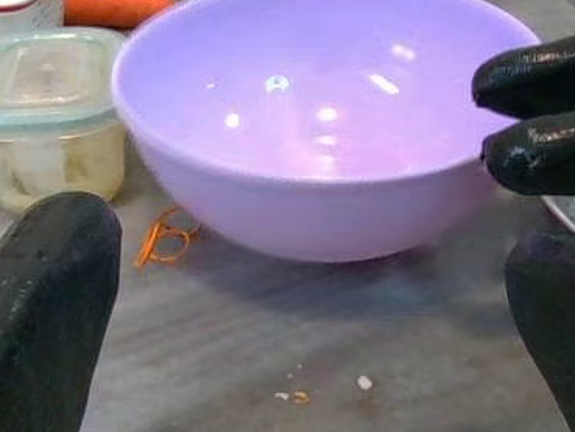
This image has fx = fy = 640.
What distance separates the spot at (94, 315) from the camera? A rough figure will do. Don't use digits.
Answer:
Nine centimetres
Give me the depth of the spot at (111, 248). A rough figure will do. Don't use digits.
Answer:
Nine centimetres
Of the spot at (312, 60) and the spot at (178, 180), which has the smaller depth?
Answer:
The spot at (178, 180)
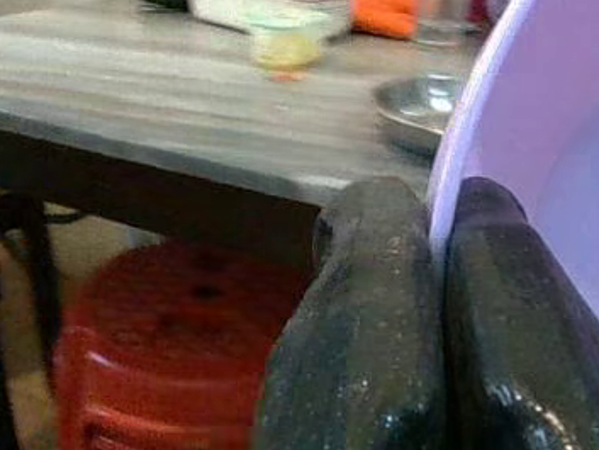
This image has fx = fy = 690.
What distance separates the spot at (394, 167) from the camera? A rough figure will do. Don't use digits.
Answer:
Forty-five centimetres
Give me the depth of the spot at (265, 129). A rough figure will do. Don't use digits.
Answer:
Fifty-one centimetres
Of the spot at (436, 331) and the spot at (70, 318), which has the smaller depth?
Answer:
The spot at (436, 331)
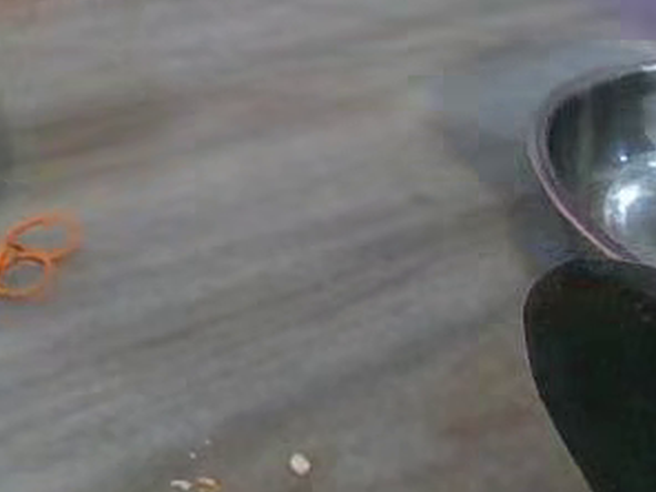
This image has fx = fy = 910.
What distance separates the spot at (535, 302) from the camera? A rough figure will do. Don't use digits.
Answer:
Eleven centimetres
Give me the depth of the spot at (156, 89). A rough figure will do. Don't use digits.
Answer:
Thirty-one centimetres
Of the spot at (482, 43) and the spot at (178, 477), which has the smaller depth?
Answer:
The spot at (178, 477)
